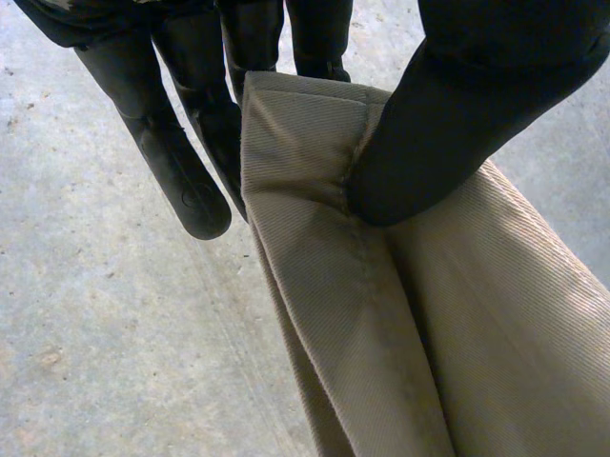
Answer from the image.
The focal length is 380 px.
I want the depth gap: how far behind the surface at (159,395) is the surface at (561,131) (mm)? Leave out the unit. 461
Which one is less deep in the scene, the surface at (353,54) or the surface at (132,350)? surface at (132,350)
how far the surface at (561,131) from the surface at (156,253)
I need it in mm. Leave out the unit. 1109
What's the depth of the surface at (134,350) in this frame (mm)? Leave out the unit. 587
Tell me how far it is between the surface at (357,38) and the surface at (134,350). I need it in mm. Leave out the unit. 784
